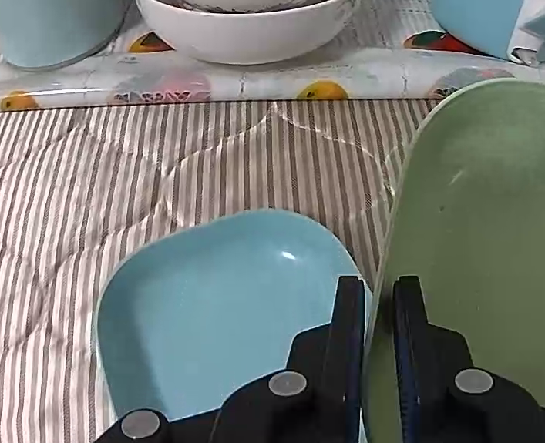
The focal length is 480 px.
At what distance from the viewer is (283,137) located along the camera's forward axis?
0.335 m

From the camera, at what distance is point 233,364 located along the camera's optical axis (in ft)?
0.814

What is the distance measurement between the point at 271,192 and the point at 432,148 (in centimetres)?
18.4

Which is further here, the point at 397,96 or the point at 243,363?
the point at 397,96

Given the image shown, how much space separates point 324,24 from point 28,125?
0.245 m

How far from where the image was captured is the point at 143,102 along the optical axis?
34.4 centimetres

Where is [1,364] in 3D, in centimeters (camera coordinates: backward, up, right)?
(-24.9, -9.0, -17.1)

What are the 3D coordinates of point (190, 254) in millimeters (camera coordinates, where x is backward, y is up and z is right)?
(-266, -19, -46)

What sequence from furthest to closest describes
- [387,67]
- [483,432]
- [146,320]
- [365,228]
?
1. [387,67]
2. [365,228]
3. [146,320]
4. [483,432]

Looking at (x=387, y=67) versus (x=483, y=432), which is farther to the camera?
(x=387, y=67)

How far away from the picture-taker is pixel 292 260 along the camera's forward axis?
26.4cm

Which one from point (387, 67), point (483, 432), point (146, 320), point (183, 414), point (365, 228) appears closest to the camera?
point (483, 432)

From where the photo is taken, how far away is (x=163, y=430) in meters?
0.072

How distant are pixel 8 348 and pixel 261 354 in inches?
6.28

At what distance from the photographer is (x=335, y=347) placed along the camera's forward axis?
8.9 cm

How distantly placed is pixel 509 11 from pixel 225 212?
282 millimetres

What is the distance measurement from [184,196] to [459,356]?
0.248 metres

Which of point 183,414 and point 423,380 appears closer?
point 423,380

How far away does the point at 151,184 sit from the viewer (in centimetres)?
31.5

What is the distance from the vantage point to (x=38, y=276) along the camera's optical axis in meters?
0.281

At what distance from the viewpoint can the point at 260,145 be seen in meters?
0.330

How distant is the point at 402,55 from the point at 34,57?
315 mm

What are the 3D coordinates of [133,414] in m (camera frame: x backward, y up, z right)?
(-0.075, -0.033, -0.025)
